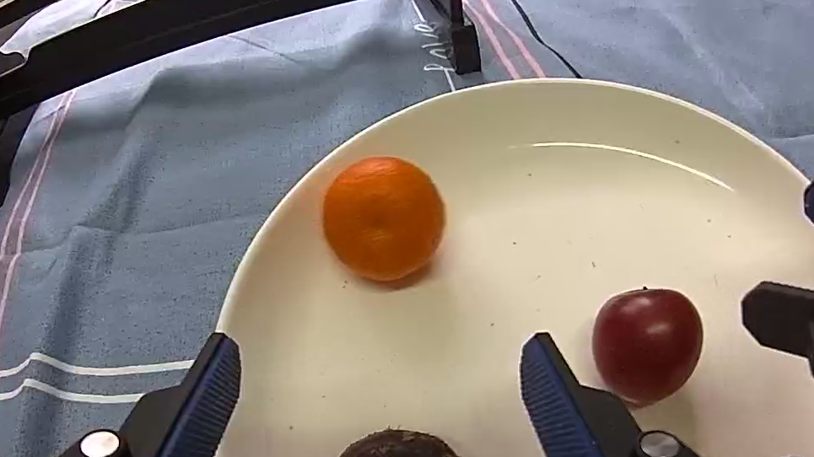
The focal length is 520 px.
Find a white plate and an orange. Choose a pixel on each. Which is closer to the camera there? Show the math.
White plate: at (580, 193), depth ≈ 21.8 cm
Orange: at (384, 216), depth ≈ 17.9 cm
Depths: 17.9 < 21.8
Answer: orange
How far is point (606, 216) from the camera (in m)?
0.210
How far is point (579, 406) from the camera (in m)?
0.086
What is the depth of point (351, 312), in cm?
19.5
